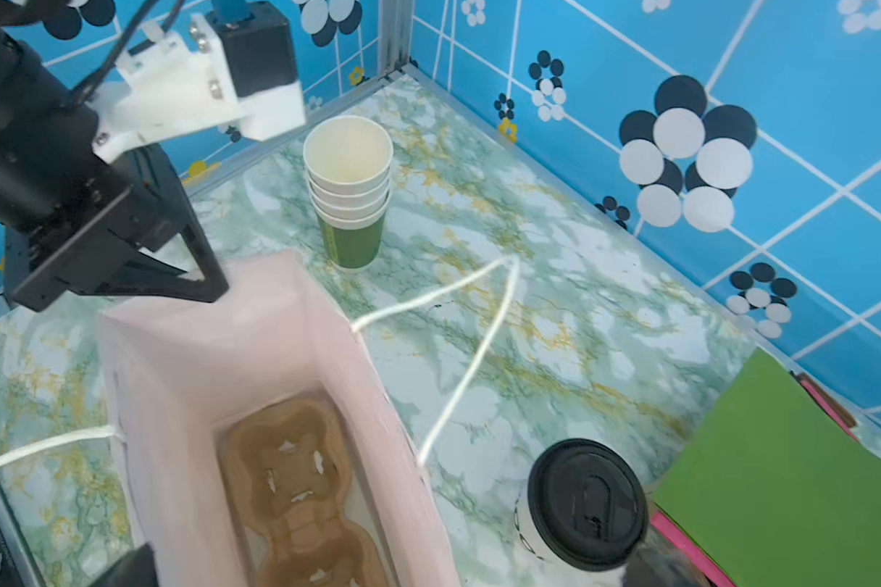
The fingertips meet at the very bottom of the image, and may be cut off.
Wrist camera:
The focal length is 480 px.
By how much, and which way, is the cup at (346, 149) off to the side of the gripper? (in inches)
Left by 1.4 inches.
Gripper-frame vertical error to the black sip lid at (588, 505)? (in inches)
Down by 8.0 inches.
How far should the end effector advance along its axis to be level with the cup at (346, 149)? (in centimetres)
About 44.3 centimetres.
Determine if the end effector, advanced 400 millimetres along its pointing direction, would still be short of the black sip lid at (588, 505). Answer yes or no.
No.
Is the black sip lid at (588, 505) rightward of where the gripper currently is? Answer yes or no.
Yes.
